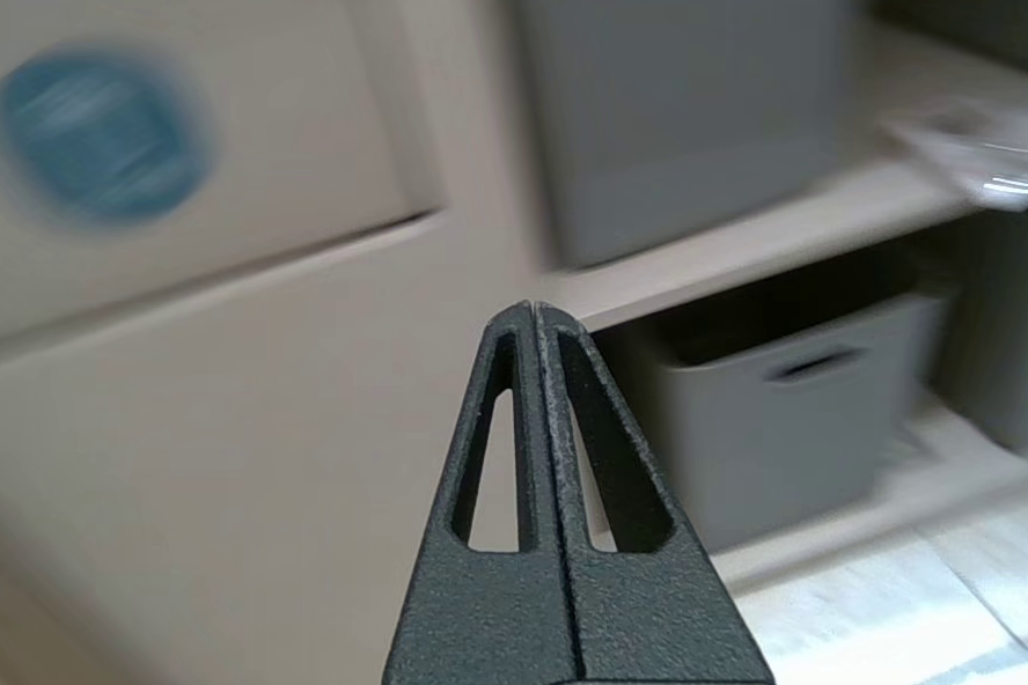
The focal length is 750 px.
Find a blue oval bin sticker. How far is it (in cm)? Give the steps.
Location: (98, 137)
Opposite edges: (59, 52), (138, 222)
Size in the image = sqrt((138 - 59)**2 + (222 - 52)**2) = 187 px
Actual size ~ 9.3 cm
Distance = focal length * actual size / size in the image = 750 * 9.3 / 187 = 37.3 cm
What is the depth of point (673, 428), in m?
0.682
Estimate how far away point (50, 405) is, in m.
0.460
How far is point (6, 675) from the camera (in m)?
0.541
